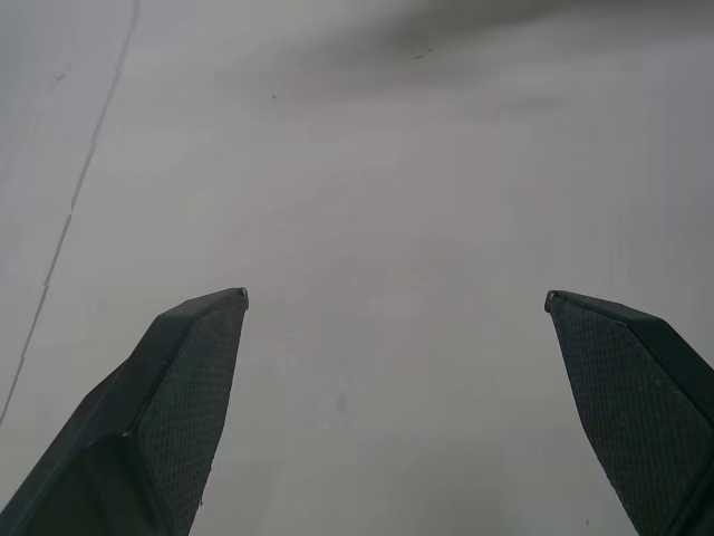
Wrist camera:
Estimate the distance between the camera and point 38,335. (in centimetres)
Answer:
23.5 cm
For the log: distance between point 171,396 and point 581,379 in centimetres?
Answer:
7.6 cm
Distance of point 15,355 from the lens in centimetres?
Answer:
23.9 cm
